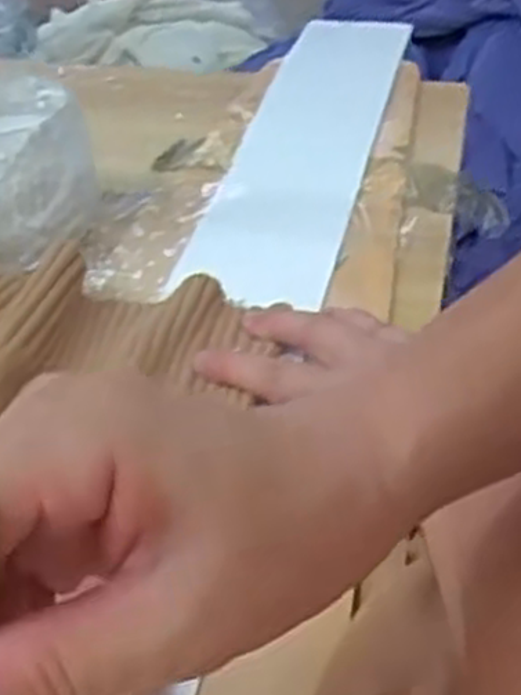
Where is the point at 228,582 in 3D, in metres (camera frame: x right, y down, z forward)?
(-0.006, 0.045, 0.192)

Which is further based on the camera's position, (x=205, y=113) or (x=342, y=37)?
(x=342, y=37)

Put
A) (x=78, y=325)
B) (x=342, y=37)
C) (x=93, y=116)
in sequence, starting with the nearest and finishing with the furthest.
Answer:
(x=78, y=325), (x=93, y=116), (x=342, y=37)

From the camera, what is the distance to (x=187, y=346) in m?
0.451

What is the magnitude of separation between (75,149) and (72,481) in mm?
339

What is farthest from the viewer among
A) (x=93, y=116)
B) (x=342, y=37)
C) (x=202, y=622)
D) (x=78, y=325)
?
(x=342, y=37)

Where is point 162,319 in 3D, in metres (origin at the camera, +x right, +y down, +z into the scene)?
(-0.046, -0.013, 0.466)

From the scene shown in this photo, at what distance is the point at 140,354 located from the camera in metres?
0.444

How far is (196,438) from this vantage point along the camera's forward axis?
0.194 metres

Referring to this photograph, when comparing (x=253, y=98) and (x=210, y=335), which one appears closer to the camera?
(x=210, y=335)

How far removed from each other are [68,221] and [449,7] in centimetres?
92.9

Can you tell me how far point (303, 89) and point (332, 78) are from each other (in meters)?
0.028

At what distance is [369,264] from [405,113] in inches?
6.47

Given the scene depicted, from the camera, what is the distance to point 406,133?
632 mm

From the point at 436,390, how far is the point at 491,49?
1.067 meters

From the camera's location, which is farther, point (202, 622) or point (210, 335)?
point (210, 335)

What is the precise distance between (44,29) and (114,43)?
39.8cm

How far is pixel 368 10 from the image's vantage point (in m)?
1.280

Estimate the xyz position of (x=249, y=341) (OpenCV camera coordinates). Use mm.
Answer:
(-6, -2, 466)

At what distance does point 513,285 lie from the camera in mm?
287

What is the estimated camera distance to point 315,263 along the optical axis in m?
0.555

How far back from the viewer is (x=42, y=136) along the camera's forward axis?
18.68 inches

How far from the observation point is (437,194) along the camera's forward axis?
58.4 cm
